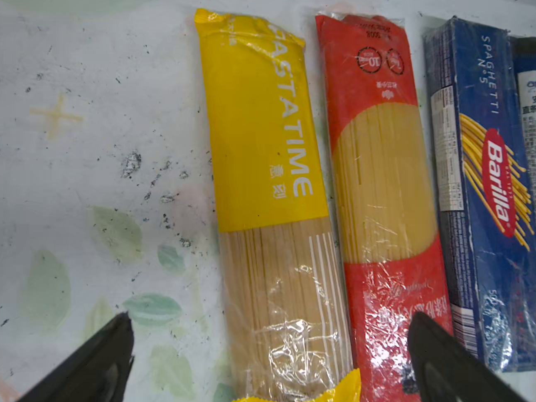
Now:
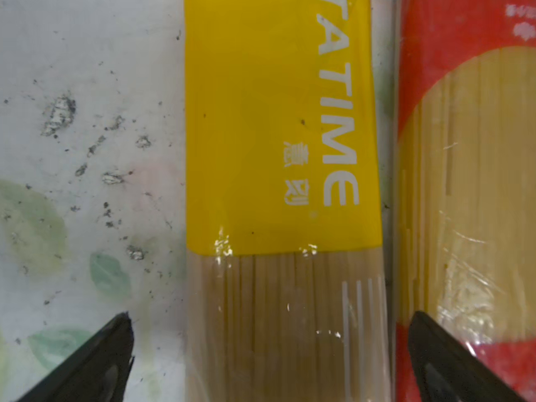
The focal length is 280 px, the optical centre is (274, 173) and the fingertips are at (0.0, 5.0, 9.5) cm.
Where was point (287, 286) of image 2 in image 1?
[279, 242]
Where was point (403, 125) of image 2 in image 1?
[333, 149]
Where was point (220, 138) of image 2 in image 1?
[234, 167]
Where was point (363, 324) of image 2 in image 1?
[322, 258]
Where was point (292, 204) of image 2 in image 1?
[277, 197]
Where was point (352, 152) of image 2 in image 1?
[306, 167]
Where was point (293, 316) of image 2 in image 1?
[284, 258]
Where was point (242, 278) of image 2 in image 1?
[255, 240]
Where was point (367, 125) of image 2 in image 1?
[313, 151]
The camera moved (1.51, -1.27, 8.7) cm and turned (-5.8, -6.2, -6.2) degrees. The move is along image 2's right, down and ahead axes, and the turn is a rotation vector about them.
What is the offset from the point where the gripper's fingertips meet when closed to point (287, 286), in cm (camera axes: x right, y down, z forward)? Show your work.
Match in image 1: (279, 242)
Lens distortion: small
With the camera's turn undone = (279, 242) rotated by (5.8, 6.2, 6.2) degrees = (303, 215)
Parallax in y = 215 - 286 = -71 px
Pixels from centre = 215 - 173 = 42 px
Depth = (focal length × move down - pixels from centre × move ahead) / parallax = (280 × (-1.27) - 42 × 8.7) / (-71) = (-355.6 - 365.4) / (-71) = -721 / (-71) = 10.2 cm
Right of the camera ≈ 0.5 cm
Down from the camera ≈ 3.9 cm
Offset = (right, down, depth) - fingertips = (0.5, 3.9, 10.2) - (0.0, 5.0, 9.5) = (0.5, -1.1, 0.7) cm
If I closed now, would that point be between the fingertips? maybe
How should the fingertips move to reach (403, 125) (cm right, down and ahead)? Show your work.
Match in image 1: (333, 149)
Lens distortion: small, but non-square pixels can throw off triangulation
Estimated depth ≈ 12.8 cm
Right of the camera ≈ 5.9 cm
Down from the camera ≈ -2.0 cm
Offset = (right, down, depth) - fingertips = (5.9, -2.0, 12.8) - (0.0, 5.0, 9.5) = (5.9, -7.0, 3.3) cm
If I closed now, would that point be between the fingertips? no
